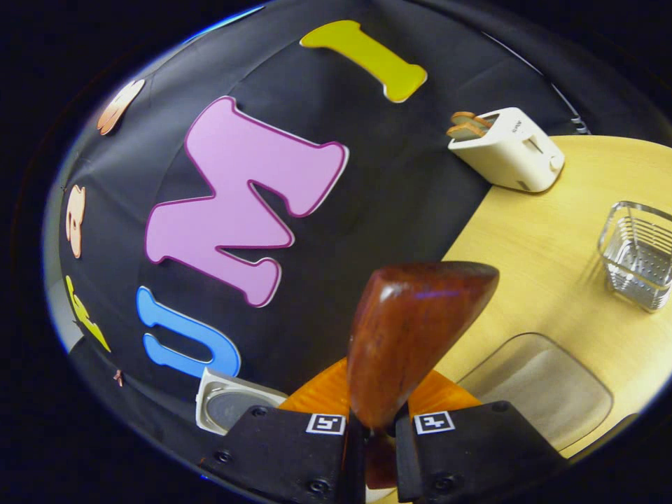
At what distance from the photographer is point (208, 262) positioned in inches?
14.24

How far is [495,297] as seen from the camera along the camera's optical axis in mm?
302

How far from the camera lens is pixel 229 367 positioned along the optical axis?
408mm

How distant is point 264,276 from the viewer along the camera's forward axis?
1.302 feet

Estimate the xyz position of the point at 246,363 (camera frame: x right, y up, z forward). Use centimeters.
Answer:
(-21.6, -28.3, 42.7)

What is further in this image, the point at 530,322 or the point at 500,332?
the point at 500,332

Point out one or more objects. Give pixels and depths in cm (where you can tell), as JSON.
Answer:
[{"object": "table", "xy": [551, 281], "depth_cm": 20.8}, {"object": "white toaster", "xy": [507, 148], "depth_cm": 23.9}, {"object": "wooden spoon", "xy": [411, 335], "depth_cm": 5.1}, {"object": "wire chopstick holder", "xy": [642, 254]}]

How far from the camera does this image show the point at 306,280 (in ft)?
1.41

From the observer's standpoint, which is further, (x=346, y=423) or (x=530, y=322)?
(x=530, y=322)

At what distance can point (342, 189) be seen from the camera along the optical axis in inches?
14.83

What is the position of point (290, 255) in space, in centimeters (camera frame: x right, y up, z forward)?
(-8.2, -0.6, 39.9)

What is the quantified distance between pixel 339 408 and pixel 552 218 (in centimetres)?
42.0

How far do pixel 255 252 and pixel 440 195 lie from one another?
39.1 cm

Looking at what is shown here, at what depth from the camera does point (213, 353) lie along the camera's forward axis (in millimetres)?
397

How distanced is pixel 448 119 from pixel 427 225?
11.31 inches

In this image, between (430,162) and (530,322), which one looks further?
(430,162)

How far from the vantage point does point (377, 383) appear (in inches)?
2.31

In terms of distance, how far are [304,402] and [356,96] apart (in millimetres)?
456
